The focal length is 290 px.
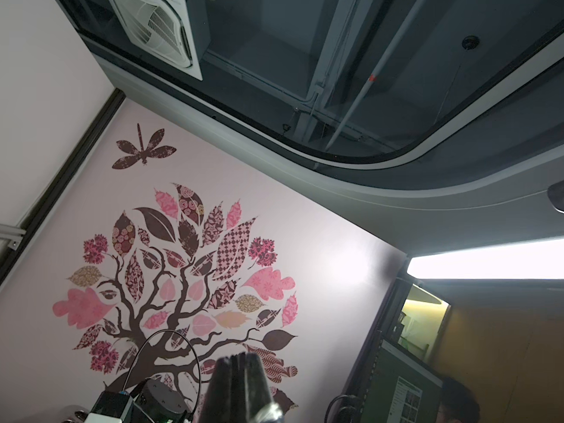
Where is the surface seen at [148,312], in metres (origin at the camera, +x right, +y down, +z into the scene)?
(-0.391, 0.275, 0.788)

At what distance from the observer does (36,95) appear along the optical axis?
25.03 inches

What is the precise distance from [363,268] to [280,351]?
0.33 metres

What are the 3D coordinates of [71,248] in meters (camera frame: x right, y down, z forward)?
(-0.647, 0.107, 0.791)

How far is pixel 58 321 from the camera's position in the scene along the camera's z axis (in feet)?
2.45

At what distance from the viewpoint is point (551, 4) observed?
2.05 m

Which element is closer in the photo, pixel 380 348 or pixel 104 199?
pixel 380 348

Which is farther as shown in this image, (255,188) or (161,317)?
(255,188)

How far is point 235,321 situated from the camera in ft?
2.71

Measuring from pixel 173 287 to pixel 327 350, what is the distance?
1.543 feet

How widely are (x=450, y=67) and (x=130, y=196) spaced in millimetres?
2771

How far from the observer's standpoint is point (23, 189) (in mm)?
718

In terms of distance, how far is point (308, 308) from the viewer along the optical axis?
86.6 cm

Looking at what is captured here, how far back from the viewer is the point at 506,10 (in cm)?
214.5

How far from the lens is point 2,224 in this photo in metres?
0.69

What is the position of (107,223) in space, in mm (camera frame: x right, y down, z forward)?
(-545, 34, 820)

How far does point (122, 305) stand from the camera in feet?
2.56

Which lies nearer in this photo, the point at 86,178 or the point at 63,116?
the point at 63,116

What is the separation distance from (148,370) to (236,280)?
0.34m

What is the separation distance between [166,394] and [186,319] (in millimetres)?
484

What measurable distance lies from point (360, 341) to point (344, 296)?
120mm
